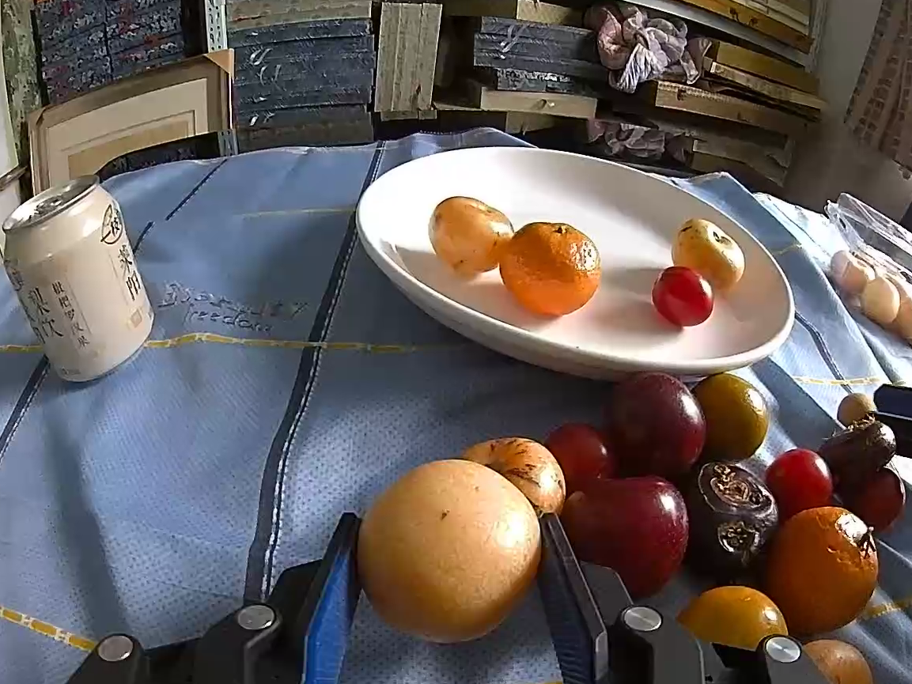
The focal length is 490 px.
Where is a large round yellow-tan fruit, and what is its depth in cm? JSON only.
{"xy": [450, 540], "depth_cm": 9.9}
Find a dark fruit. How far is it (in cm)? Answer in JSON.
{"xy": [626, 526], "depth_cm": 12.6}
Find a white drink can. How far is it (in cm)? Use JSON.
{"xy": [77, 283], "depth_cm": 16.1}
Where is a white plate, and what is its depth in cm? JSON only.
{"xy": [630, 212], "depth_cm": 32.8}
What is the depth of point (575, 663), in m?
0.078
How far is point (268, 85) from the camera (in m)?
1.040
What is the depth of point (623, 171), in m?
0.334
